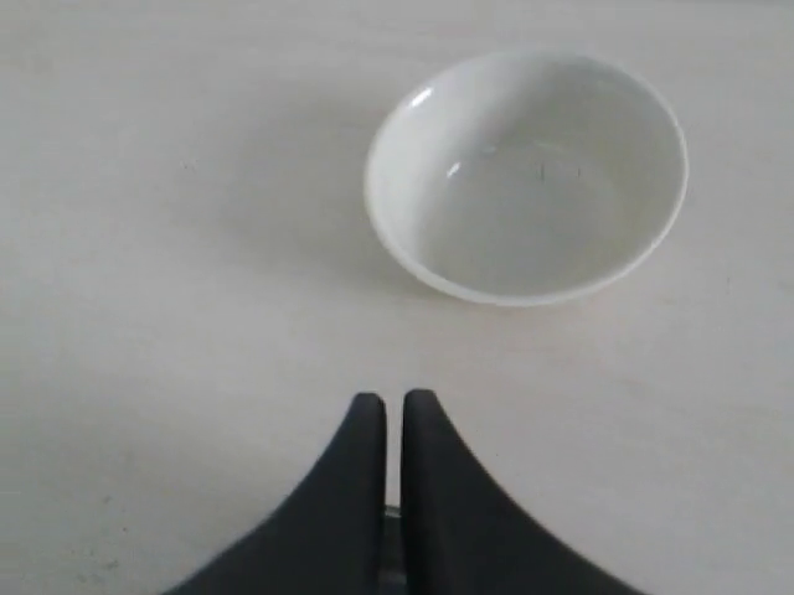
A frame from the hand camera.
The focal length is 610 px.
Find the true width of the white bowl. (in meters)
0.128 m.
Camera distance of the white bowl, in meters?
0.315 m.
